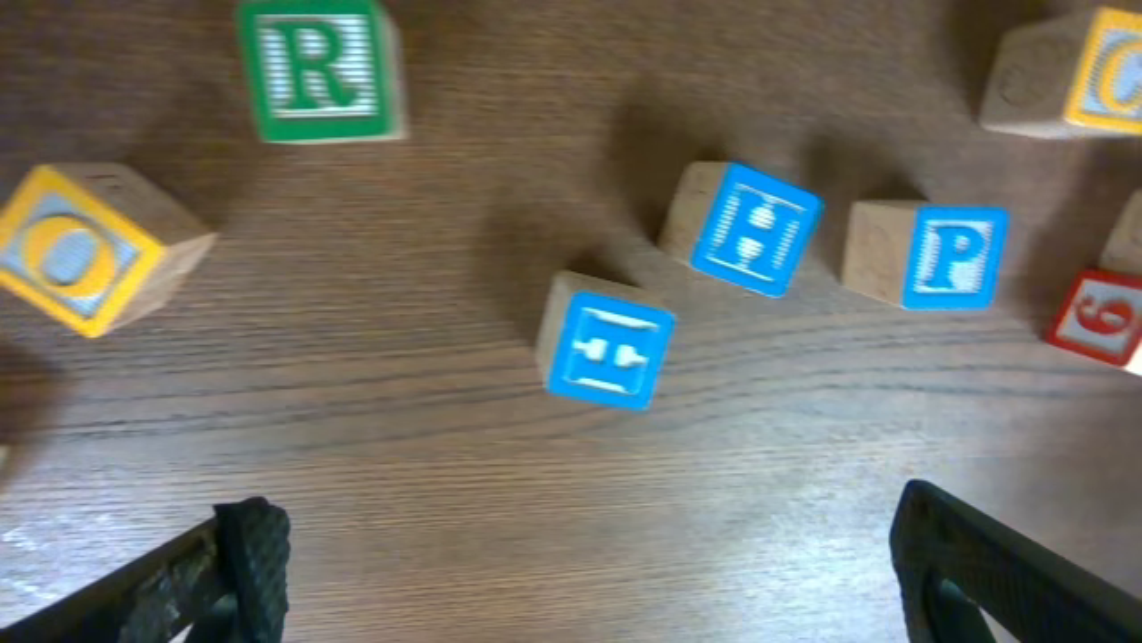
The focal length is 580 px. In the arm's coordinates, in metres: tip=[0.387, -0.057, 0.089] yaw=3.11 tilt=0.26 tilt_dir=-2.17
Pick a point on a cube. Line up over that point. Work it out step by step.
Cube: at (104, 243)
Spot straight below the gripper: (527, 361)
Error right in the picture ≈ -0.101 m
Error up in the picture ≈ 0.041 m
Picture right, in the arm's axes = (cos(yaw), sin(yaw)) = (cos(3.11), sin(3.11)) = (-1.000, 0.032)
Picture up, in the arm's axes = (-sin(yaw), cos(yaw)) = (-0.032, -1.000)
Move = error right · picture right + error up · picture up = -0.101 · (-1.000, 0.032) + 0.041 · (-0.032, -1.000) = (0.100, -0.044) m
Goal = tip + move = (0.387, -0.057) + (0.100, -0.044) = (0.487, -0.101) m
Length of the move = √(0.100² + (-0.044)²) = 0.109 m
Already lined up (within 0.02 m)? 0.109 ≥ 0.02, so no
